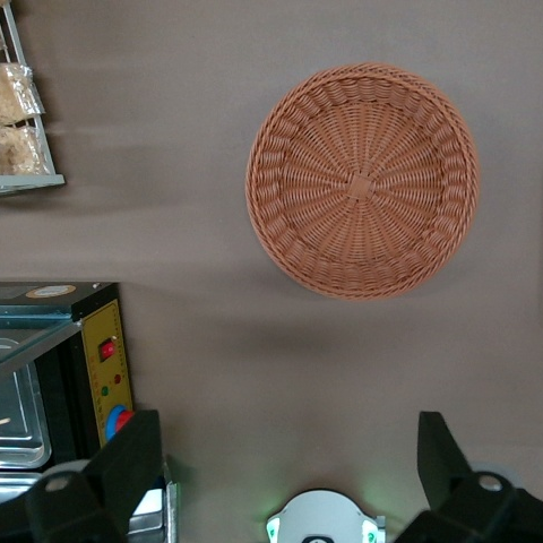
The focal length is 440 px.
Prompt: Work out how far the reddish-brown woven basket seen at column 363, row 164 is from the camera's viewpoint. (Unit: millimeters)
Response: 594 millimeters.

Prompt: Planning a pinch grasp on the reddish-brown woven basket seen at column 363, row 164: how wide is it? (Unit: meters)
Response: 0.289 meters.

